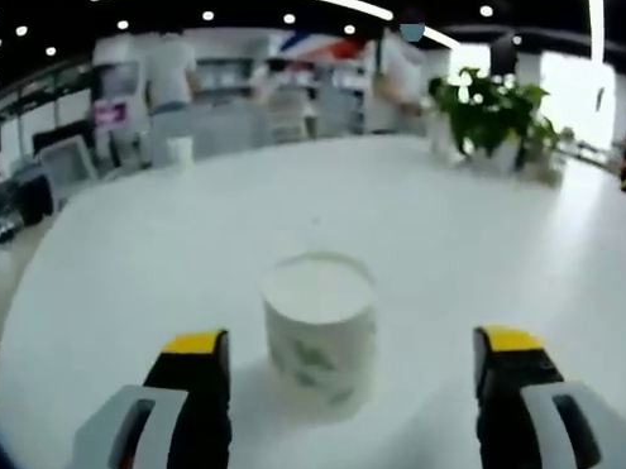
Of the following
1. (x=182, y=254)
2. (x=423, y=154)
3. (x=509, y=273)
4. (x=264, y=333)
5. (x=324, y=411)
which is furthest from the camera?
(x=423, y=154)

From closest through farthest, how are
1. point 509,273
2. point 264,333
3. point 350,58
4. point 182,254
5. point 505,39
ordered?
1. point 264,333
2. point 509,273
3. point 182,254
4. point 505,39
5. point 350,58

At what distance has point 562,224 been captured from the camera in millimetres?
333

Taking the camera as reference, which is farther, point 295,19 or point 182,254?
point 295,19

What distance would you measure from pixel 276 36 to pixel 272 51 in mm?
350

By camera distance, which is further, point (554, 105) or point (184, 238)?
point (554, 105)

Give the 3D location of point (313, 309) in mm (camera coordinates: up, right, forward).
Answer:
(-31, 0, 109)

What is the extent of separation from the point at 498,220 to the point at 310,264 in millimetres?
372

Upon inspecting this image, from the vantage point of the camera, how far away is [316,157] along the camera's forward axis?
74.6cm

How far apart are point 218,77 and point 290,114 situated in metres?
2.437

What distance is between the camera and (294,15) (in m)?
4.008

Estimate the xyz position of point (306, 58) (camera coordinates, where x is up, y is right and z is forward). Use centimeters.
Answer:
(351.6, -22.0, 460.1)

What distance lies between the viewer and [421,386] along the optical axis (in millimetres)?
148

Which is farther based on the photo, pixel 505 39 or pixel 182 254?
pixel 505 39

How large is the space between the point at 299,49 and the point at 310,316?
5710 mm

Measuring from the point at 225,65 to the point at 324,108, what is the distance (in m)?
2.609

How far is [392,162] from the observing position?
0.685 metres

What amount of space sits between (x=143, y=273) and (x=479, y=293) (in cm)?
35.9

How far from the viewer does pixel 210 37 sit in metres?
3.582

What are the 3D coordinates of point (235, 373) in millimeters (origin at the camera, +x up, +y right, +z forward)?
(-97, -56, 165)

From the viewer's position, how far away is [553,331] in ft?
0.514

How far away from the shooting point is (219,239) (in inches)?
13.12

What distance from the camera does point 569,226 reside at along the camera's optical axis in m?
0.323
